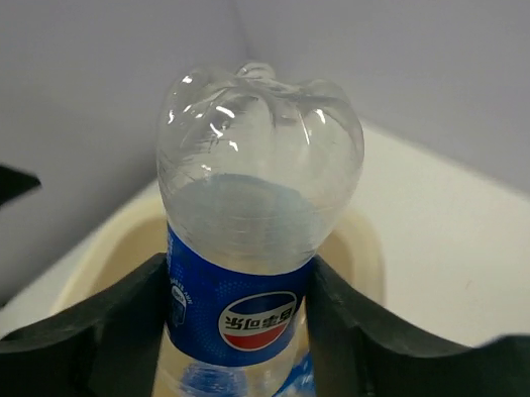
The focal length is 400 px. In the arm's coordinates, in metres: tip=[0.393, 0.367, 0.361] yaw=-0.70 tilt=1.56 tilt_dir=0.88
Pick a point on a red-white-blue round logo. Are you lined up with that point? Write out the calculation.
Red-white-blue round logo: at (255, 320)
Where the gripper would land if lowered straight down: (236, 263)
Error right in the image ≈ 0.009 m
Error up in the image ≈ -0.028 m
Image right, in the arm's axes = (cos(yaw), sin(yaw)) = (cos(-0.70), sin(-0.70)) = (0.765, -0.644)
Image up, in the arm's axes = (-sin(yaw), cos(yaw)) = (0.644, 0.765)
Move = error right × image right + error up × image up = 0.009 × (0.765, -0.644) + (-0.028) × (0.644, 0.765) = (-0.011, -0.027) m
New position = tip + move = (0.393, 0.367) + (-0.011, -0.027) = (0.382, 0.340) m
Length of the move = √((-0.011)² + (-0.027)²) = 0.029 m
Lined up (within 0.02 m)? 0.029 ≥ 0.02, so no
